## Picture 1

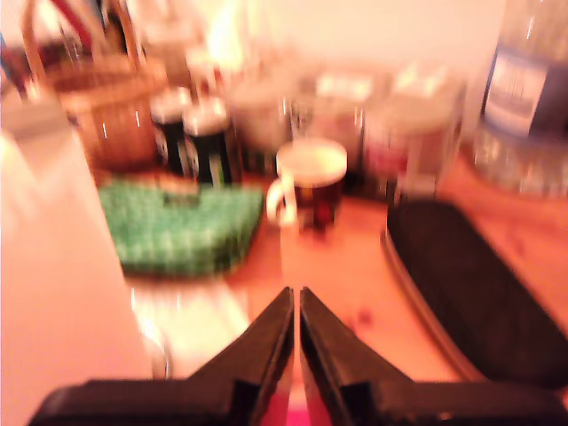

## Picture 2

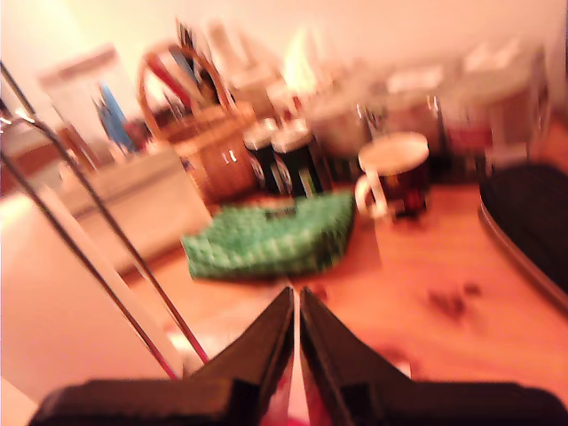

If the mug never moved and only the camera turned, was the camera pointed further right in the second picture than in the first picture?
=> no
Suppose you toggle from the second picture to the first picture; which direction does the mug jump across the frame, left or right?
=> left
